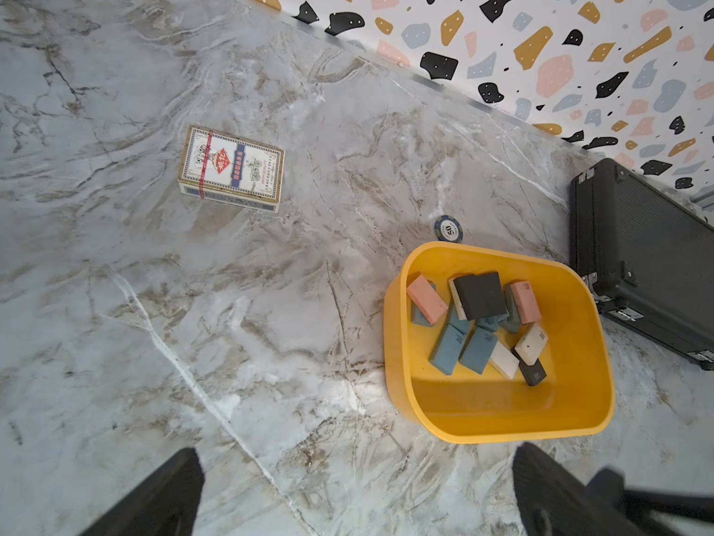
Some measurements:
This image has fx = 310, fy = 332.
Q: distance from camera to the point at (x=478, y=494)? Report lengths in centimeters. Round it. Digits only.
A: 30
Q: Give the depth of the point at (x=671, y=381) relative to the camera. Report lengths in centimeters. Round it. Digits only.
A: 45
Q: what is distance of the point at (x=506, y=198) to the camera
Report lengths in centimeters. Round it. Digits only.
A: 45
